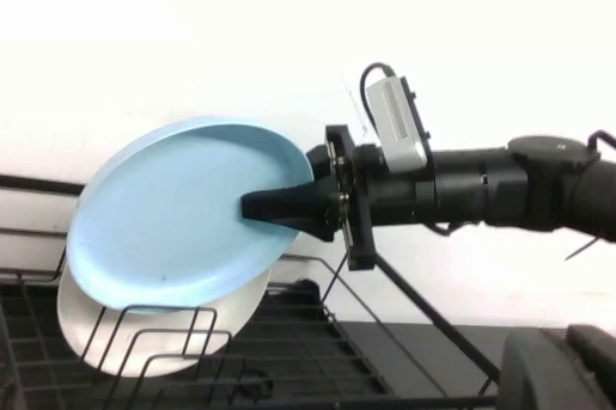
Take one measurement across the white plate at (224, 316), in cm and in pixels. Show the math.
Physical span ≈ 17.1 cm
Edges: (59, 320), (245, 325)
Apparent span = √((245 − 59)² + (325 − 320)²) = 186 px
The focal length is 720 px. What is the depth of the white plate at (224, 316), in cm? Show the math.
Depth = focal length × physical span / apparent span = 720 × 17.1 / 186 = 66.2 cm
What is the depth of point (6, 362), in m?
0.43
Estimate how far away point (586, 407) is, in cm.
8.5
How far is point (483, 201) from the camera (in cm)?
55.3
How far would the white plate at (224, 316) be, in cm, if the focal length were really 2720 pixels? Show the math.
Depth = focal length × physical span / apparent span = 2720 × 17.1 / 186 = 250.1 cm
